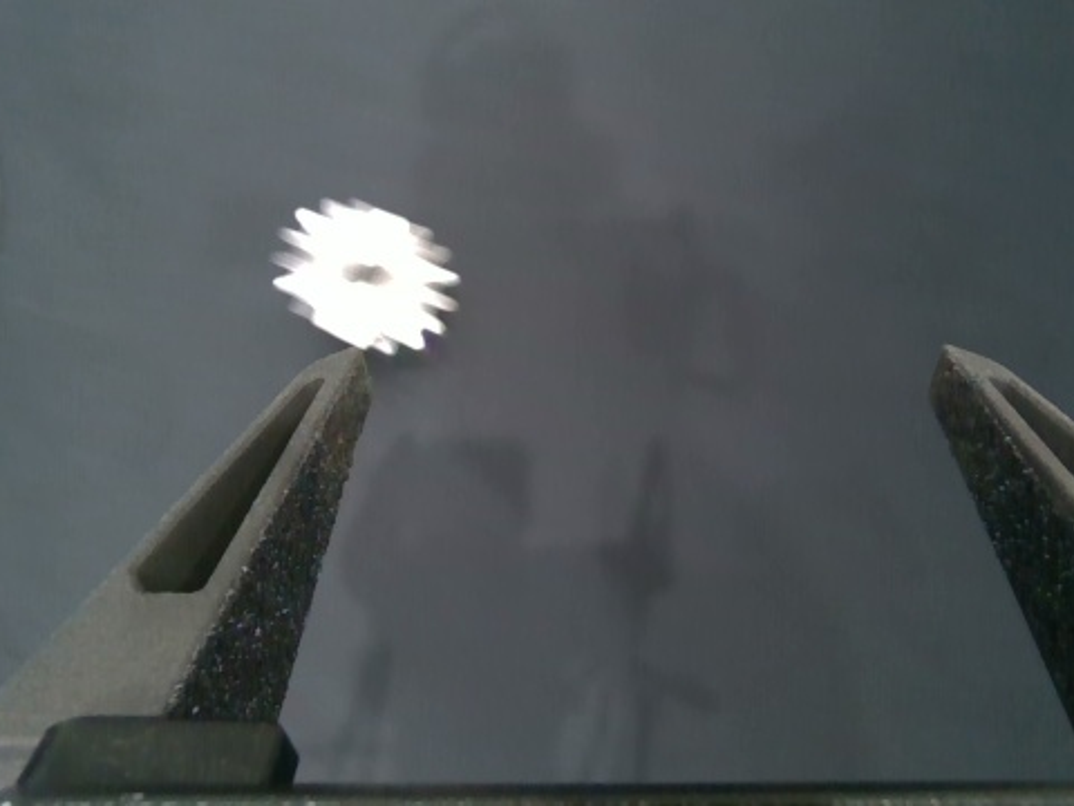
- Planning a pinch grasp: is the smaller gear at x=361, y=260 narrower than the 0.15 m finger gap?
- Yep
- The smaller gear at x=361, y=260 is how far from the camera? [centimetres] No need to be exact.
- About 28 cm.
